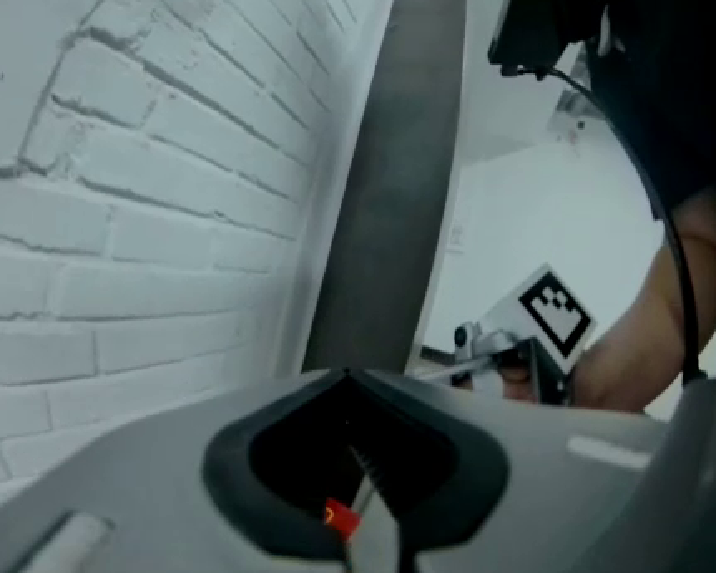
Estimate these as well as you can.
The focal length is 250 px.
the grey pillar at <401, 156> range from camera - 43.8 cm
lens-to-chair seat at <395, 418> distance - no chair seat visible
